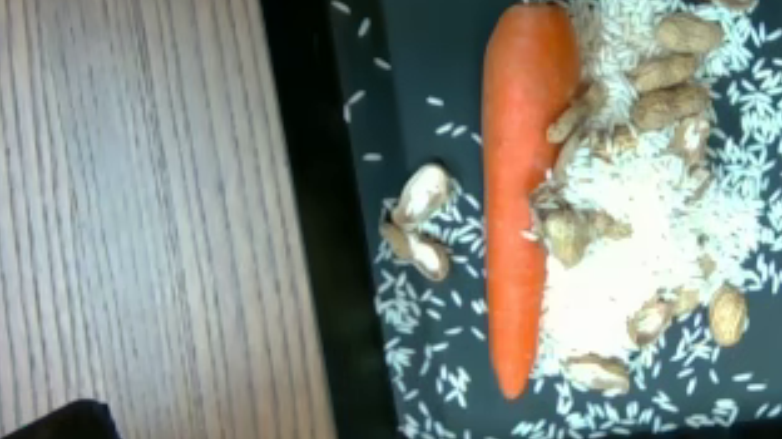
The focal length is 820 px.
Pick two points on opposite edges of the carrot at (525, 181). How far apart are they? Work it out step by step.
True size ≈ 13.7 cm
Edges: (515, 397), (534, 7)
Size in pixels = √((534 − 515)² + (397 − 7)²) = 390 px
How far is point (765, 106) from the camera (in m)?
0.28
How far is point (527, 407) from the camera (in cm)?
30.0
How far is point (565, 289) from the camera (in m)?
0.28
